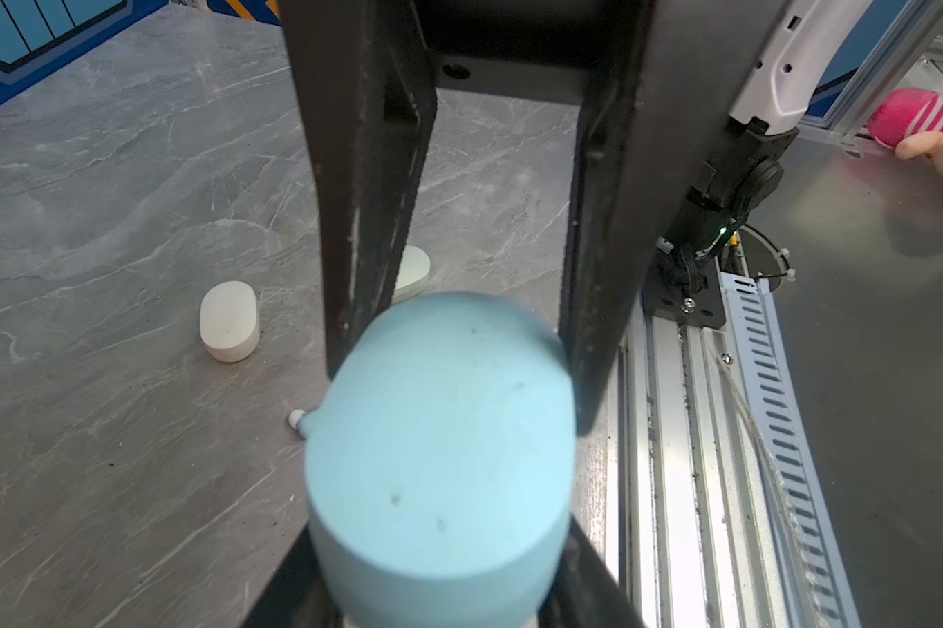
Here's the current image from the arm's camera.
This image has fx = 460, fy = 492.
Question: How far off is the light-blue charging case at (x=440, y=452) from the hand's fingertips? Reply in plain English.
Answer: Straight-line range from the fingertips to the light-blue charging case: 1.5 inches.

